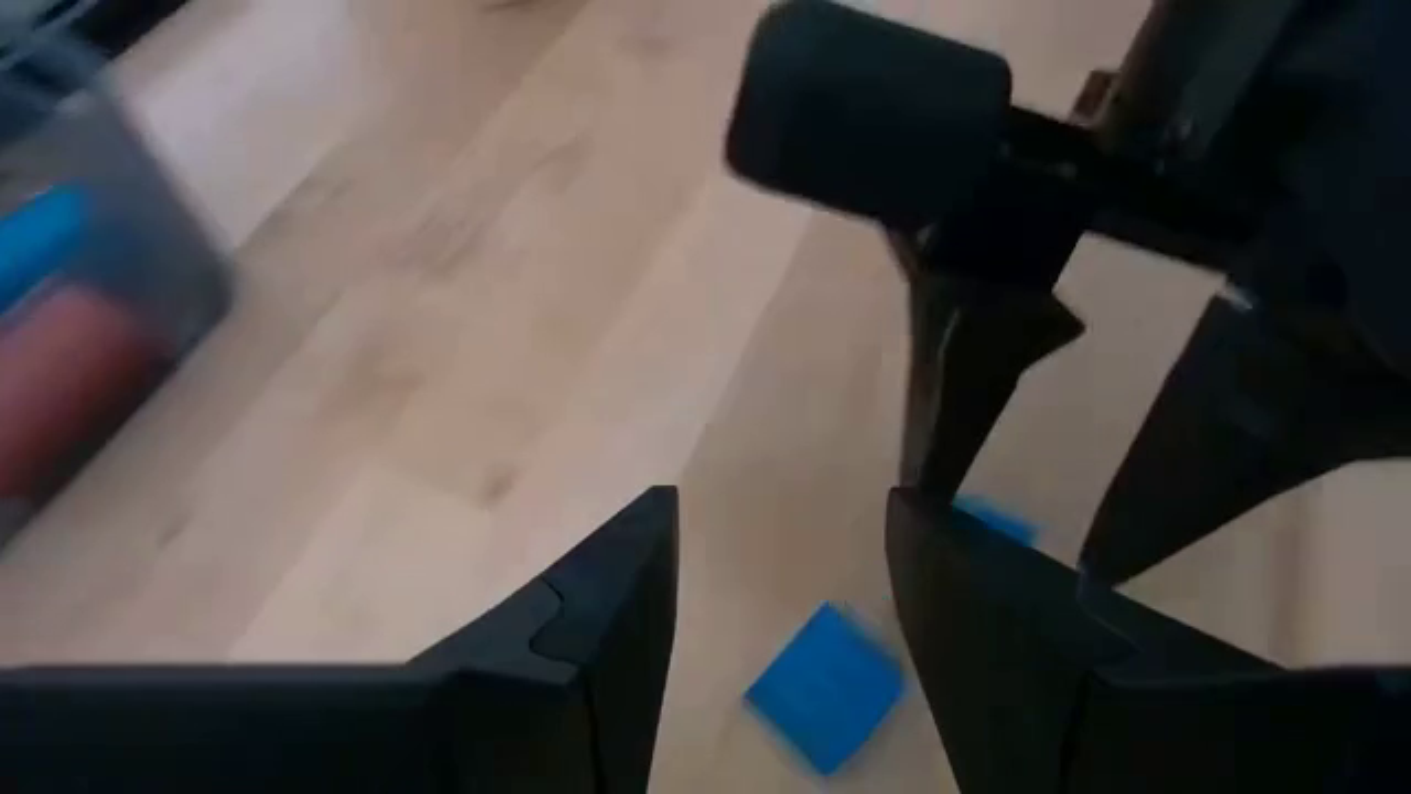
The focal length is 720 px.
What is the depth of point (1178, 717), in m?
0.047
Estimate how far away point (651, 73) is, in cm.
31.6
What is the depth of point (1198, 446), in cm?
15.9
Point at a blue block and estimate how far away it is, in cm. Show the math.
Pixel: (825, 693)
Edge pixels: (787, 737), (871, 640)
Size in pixels = √((871 - 787)² + (737 - 640)²) = 128 px
Physical size ≈ 3.4 cm
Depth = focal length · physical size / size in pixels = 720 · 3.4 / 128 = 19.1 cm
